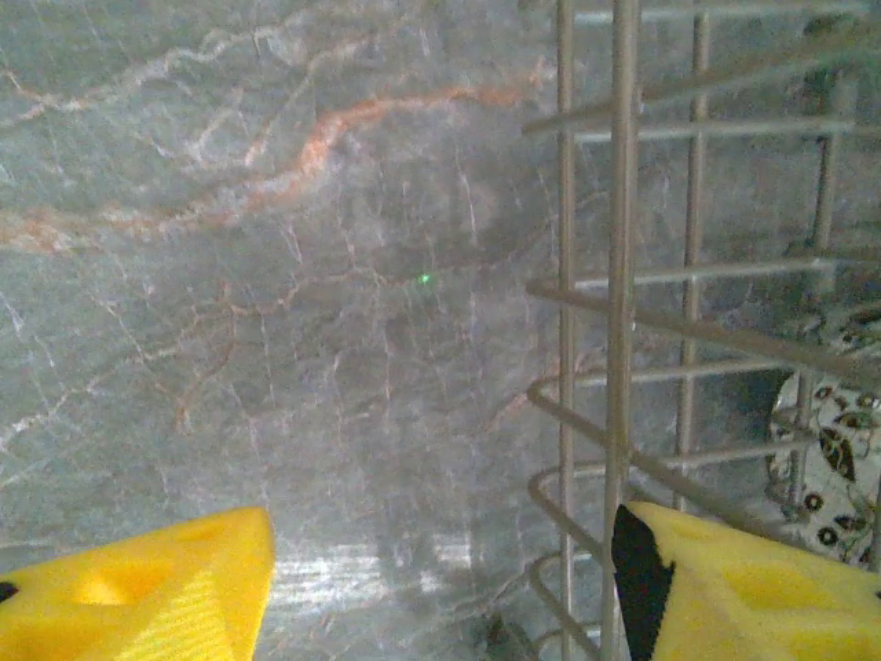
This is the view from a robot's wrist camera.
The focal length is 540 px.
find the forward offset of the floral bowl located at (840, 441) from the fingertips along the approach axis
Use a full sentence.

The remaining forward travel before the fingers are even with the floral bowl located at (840, 441) is 11.2 centimetres.

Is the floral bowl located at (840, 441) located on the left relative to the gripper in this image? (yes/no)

no

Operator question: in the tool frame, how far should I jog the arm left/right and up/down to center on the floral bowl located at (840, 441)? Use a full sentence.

To center the floral bowl located at (840, 441) on the tool axis, the gripper moves 16.4 centimetres to the right and 6.5 centimetres down.

